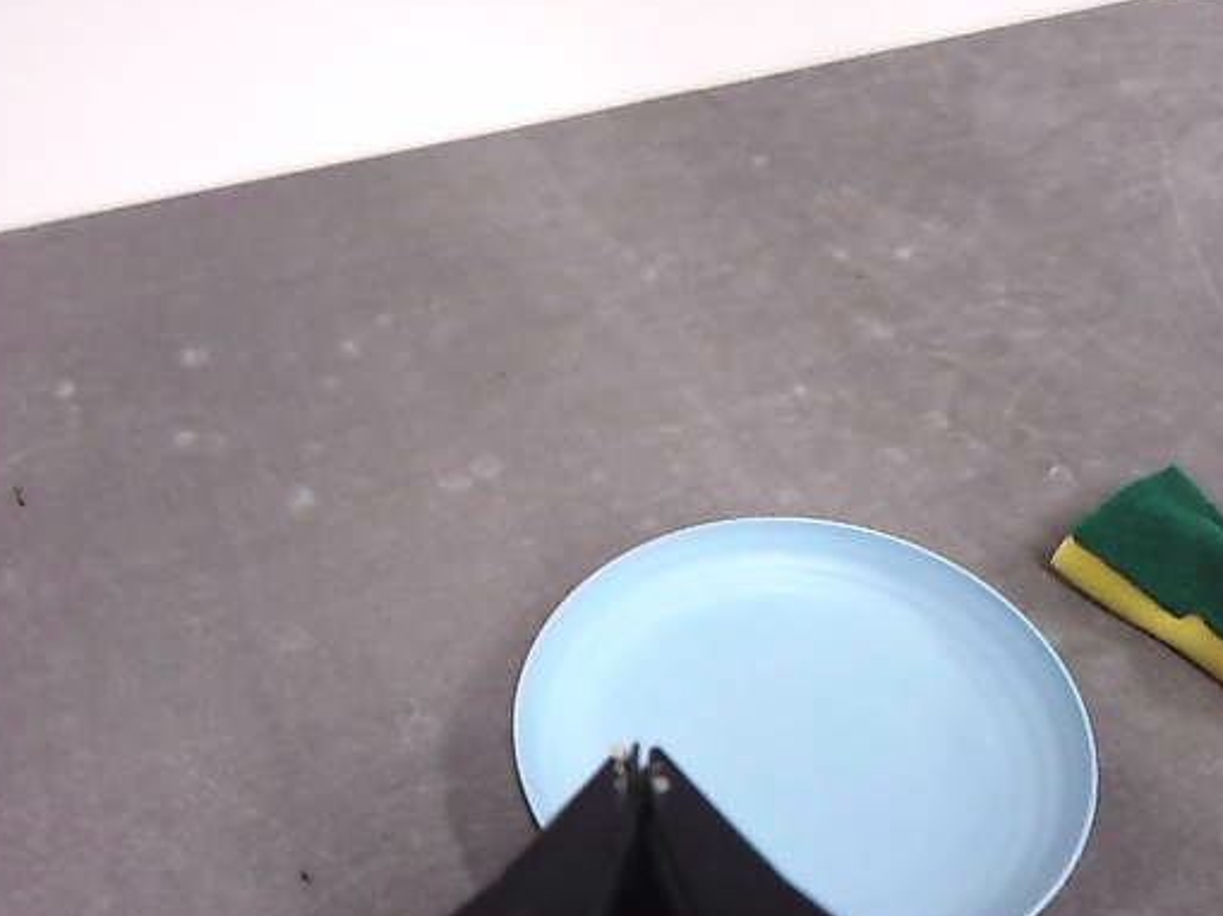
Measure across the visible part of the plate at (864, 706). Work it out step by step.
Actual size ≈ 20.3 cm
Edges: (552, 614), (1089, 829)
Apparent size = √((1089 - 552)² + (829 - 614)²) = 578 px
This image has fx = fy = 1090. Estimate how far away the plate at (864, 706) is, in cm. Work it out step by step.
Distance from the camera = focal length · actual size / apparent size = 1090 · 20.3 / 578 = 38.3 cm
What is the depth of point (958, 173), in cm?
74.1
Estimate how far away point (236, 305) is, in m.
0.63
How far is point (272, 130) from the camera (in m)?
0.72
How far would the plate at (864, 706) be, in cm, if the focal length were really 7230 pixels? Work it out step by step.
Distance from the camera = focal length · actual size / apparent size = 7230 · 20.3 / 578 = 253.9 cm
